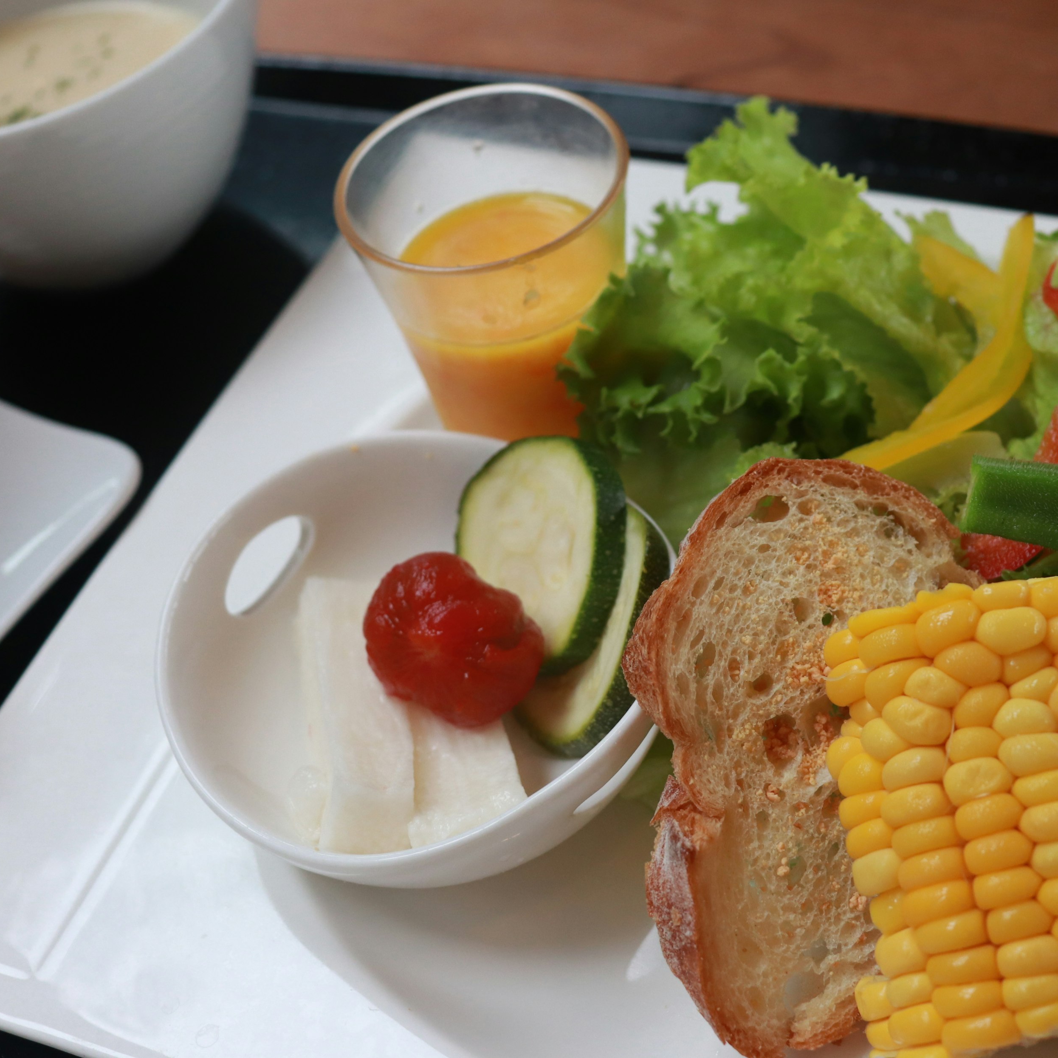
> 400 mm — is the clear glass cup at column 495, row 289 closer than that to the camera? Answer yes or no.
yes
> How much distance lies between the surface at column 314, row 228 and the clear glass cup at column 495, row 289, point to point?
107 mm
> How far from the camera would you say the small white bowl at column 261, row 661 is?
248 mm
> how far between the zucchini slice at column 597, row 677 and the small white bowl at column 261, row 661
65 mm
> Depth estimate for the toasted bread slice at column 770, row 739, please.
209 mm
